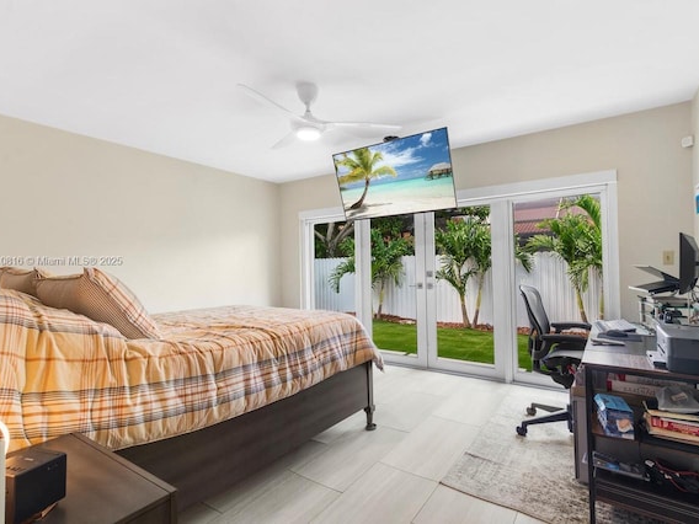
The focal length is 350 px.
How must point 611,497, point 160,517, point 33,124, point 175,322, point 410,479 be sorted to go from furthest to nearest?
point 33,124 → point 175,322 → point 410,479 → point 611,497 → point 160,517

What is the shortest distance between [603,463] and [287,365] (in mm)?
1669

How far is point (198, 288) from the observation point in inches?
170

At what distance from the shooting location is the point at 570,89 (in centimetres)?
255

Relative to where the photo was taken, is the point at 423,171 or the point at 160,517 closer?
the point at 160,517

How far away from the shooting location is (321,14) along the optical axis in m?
1.81

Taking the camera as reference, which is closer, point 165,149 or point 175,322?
point 175,322

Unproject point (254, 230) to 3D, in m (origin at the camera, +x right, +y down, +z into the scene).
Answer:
(-1.32, -0.44, 5.00)

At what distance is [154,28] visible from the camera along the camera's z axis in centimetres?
192

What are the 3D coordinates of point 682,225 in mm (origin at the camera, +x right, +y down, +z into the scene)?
(2664, -290, 2719)

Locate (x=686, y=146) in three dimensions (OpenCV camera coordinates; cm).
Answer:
(266, -91, 269)

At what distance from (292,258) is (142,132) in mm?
2470

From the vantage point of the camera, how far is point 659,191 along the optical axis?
9.19ft

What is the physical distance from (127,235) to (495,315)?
12.7ft

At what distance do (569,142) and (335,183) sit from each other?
2730 mm

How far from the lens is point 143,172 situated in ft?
12.5

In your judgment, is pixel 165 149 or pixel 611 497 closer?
pixel 611 497

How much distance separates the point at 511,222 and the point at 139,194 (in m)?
3.87

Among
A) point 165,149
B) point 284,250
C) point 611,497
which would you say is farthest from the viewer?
point 284,250

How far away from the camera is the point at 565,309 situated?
11.1 feet

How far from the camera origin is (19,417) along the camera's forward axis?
1.17 meters

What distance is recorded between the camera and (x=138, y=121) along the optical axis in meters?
3.09

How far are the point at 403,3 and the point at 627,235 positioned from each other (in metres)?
2.65
